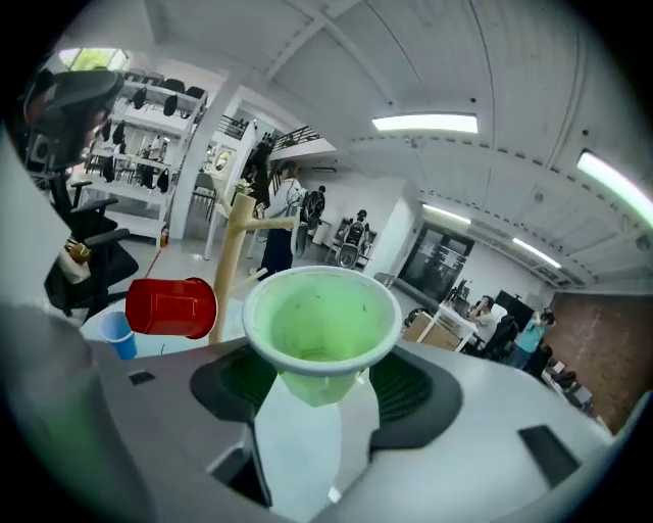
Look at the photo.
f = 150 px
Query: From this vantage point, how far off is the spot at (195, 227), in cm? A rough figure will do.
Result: 253
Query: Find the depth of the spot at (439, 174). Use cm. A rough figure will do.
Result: 248
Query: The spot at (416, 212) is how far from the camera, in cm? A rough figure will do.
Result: 434
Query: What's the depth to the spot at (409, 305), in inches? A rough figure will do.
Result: 157
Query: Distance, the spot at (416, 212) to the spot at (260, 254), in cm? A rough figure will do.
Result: 461
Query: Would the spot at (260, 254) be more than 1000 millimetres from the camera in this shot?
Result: yes
